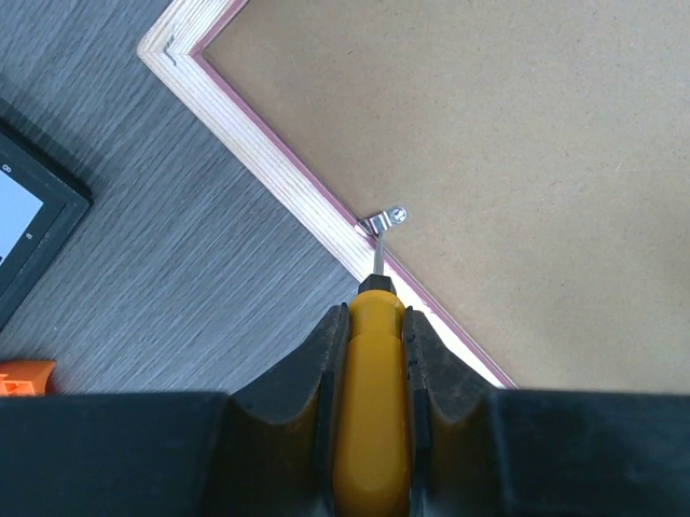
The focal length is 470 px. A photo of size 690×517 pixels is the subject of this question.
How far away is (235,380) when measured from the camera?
257mm

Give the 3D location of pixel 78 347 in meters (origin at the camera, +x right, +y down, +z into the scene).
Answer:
(-0.141, 0.047, 0.257)

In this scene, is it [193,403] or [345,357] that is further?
[345,357]

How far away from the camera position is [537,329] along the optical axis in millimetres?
220

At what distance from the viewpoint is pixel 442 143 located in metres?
0.190

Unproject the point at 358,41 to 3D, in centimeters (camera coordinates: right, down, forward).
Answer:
(0.5, -8.3, 17.9)

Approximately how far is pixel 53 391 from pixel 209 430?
0.286 m

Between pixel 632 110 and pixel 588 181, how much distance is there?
1.24 inches

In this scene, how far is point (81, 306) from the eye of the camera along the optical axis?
247 millimetres

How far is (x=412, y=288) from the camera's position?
21.1cm

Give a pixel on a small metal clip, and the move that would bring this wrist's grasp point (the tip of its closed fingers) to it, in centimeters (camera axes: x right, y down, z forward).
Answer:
(383, 222), offset (0.8, -3.5, 5.7)

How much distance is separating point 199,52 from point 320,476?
0.168 m

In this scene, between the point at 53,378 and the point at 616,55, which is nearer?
the point at 616,55

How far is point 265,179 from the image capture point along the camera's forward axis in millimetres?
192

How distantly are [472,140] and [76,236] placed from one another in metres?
0.190

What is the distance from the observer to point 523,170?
7.48 inches

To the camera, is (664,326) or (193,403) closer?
(193,403)

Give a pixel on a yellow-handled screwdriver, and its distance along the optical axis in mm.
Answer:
(375, 409), 91 mm

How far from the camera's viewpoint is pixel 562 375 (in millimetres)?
231
